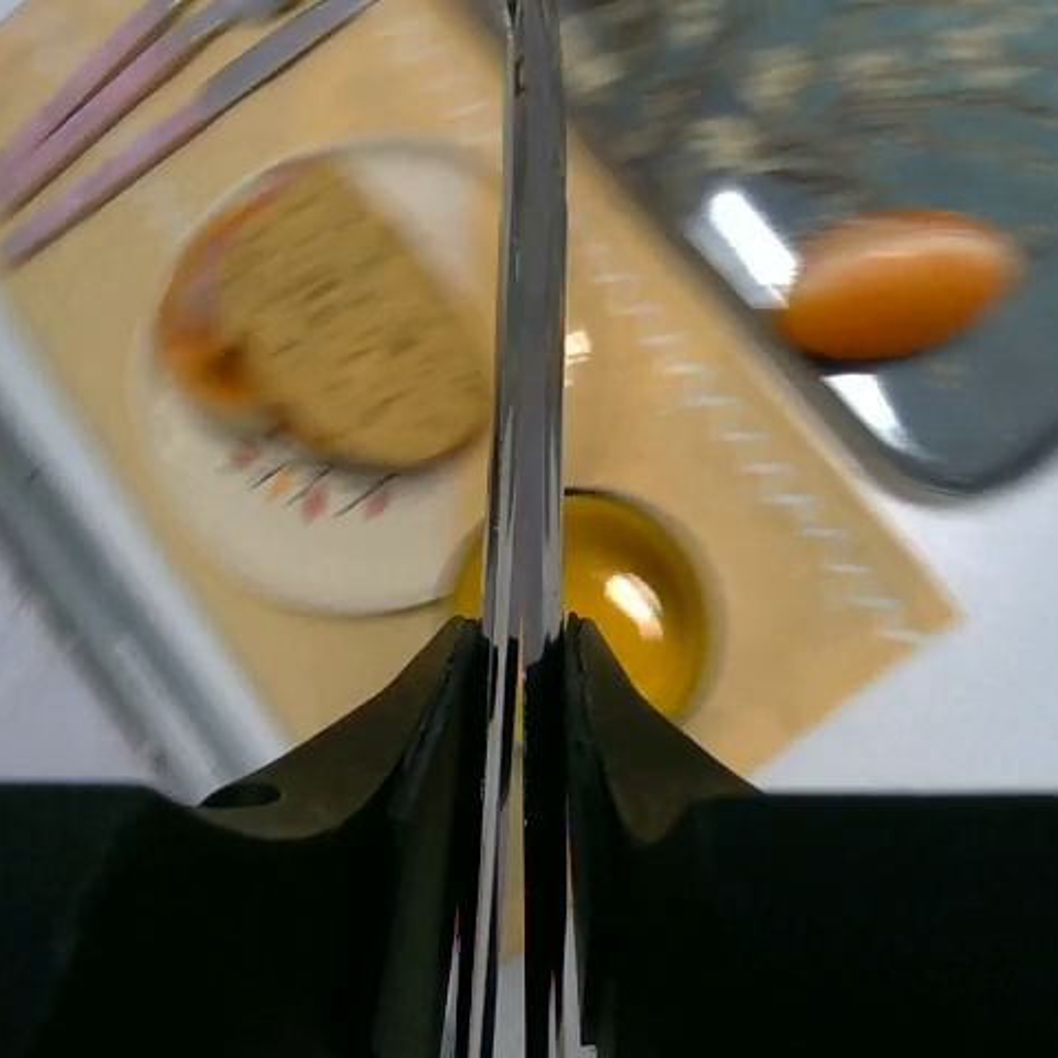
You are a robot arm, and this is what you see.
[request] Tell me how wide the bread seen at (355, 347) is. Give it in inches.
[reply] Approx. 3.4 inches.
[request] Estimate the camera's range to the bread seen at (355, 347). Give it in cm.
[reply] Approx. 35.0 centimetres.
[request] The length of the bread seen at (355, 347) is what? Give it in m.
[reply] Approx. 0.126 metres.
